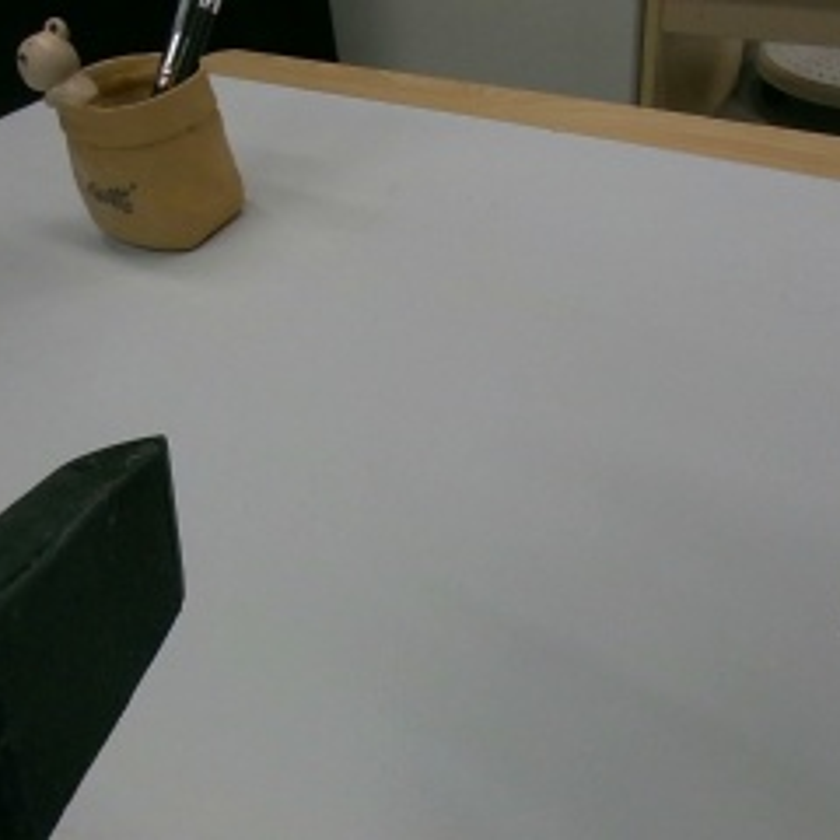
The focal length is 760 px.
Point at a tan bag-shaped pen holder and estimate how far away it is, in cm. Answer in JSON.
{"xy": [155, 176], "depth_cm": 36.3}
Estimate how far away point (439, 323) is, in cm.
32.3
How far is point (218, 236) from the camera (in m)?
0.399
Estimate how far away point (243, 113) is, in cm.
52.5
